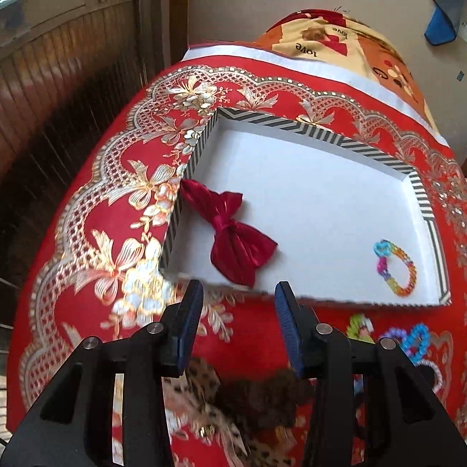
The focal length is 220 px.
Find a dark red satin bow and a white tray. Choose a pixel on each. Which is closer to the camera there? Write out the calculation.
Dark red satin bow: at (239, 250), depth ≈ 18.7 cm
White tray: at (327, 195), depth ≈ 25.4 cm
Comparison: 18.7 < 25.4
Answer: dark red satin bow
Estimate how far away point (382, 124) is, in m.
0.341
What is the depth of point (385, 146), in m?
0.341
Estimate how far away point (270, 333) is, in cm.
17.9
